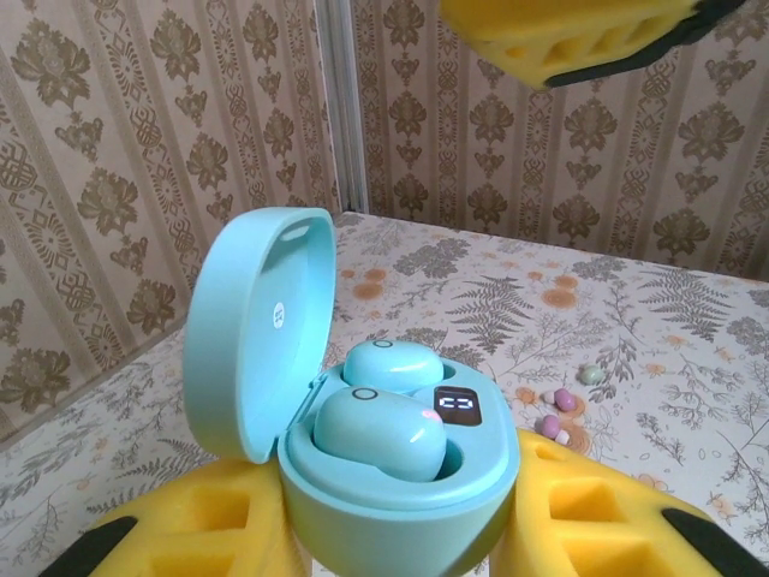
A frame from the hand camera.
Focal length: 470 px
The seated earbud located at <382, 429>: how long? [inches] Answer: 0.8
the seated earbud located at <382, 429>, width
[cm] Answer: 1.2
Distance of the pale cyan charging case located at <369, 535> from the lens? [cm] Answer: 6.0
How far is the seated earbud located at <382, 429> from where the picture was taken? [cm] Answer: 6.7
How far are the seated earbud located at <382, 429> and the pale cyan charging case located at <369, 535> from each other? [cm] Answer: 1.4
